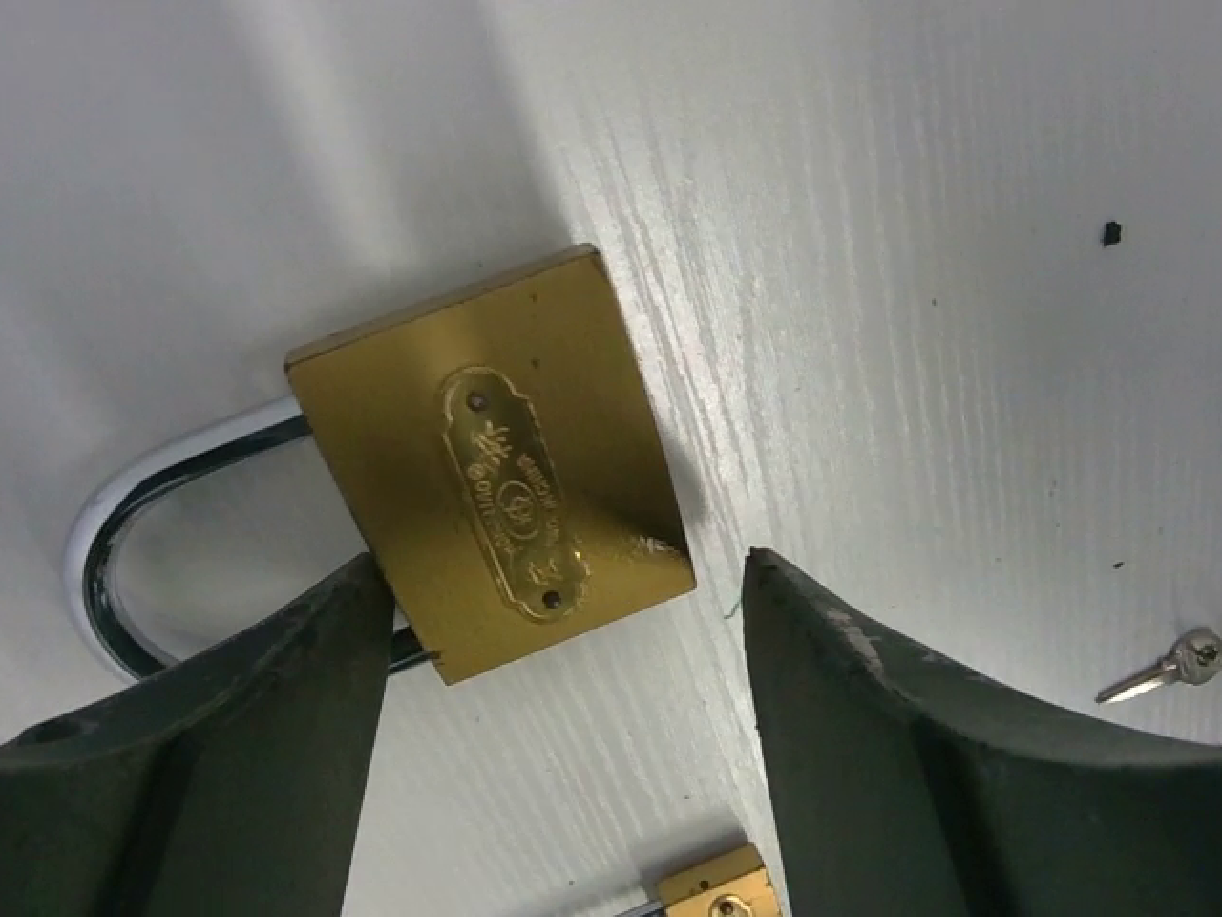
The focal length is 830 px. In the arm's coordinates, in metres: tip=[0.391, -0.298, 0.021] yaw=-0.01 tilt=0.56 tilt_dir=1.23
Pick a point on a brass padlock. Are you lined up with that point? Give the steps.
Brass padlock: pixel (476, 396)
Where the gripper would land: (565, 564)
Gap right in the image ~ -0.015 m
Gap up in the image ~ 0.036 m
Image right, in the arm's axes = (cos(yaw), sin(yaw)) = (cos(-0.01), sin(-0.01)) = (1.000, -0.010)
Image up, in the arm's axes = (-sin(yaw), cos(yaw)) = (0.010, 1.000)
Move = gap right * image right + gap up * image up = -0.015 * (1.000, -0.010) + 0.036 * (0.010, 1.000) = (-0.015, 0.036) m
Goal = tip + move = (0.391, -0.298) + (-0.015, 0.036) = (0.376, -0.262) m
Distance to move = sqrt((-0.015)**2 + 0.036**2) = 0.039 m
Lined up (within 0.02 m)? 0.039 >= 0.02, so no
